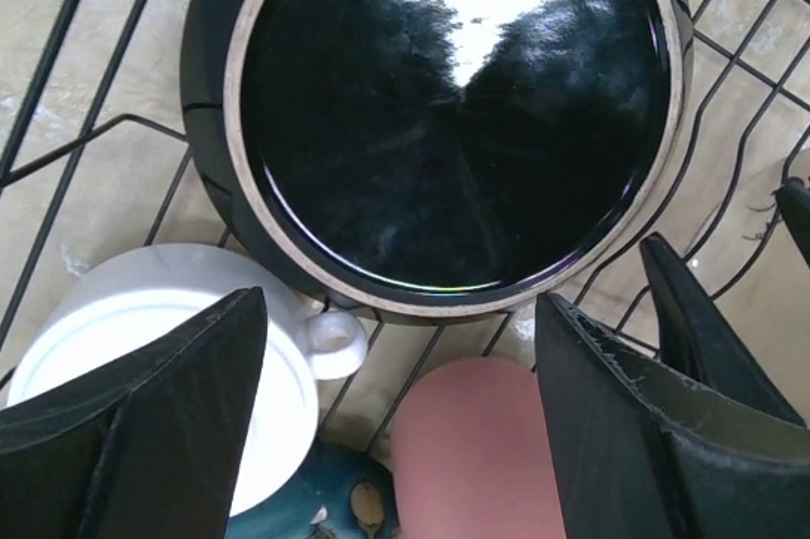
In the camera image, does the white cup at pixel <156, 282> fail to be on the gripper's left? No
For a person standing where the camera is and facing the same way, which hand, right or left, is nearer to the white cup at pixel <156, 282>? Left
